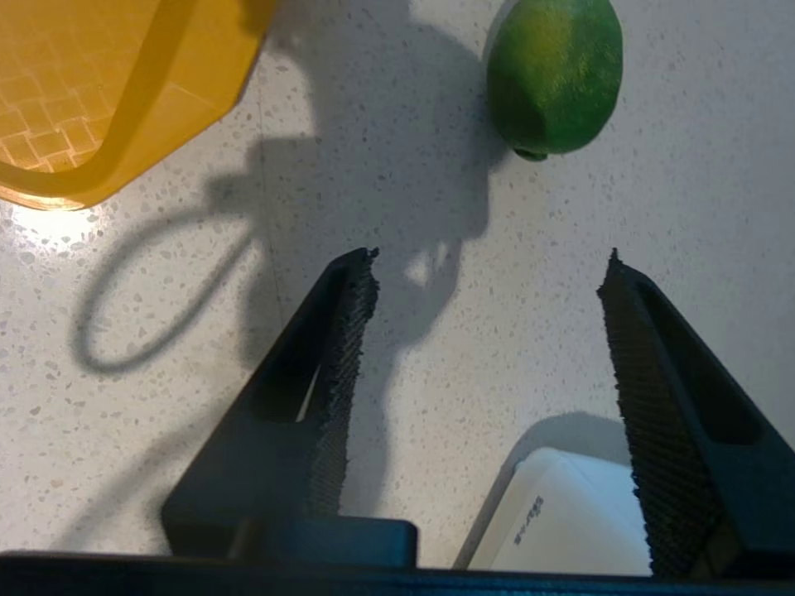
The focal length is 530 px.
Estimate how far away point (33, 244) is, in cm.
22.0
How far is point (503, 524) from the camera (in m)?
0.345
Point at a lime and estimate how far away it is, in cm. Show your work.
Pixel: (553, 75)
Edge pixels: (487, 80), (621, 80)
Size in the image = 621 - 487 = 134 px
True size ~ 6.4 cm
Distance = focal length * true size / size in the image = 530 * 6.4 / 134 = 25.3 cm
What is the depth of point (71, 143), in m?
0.214
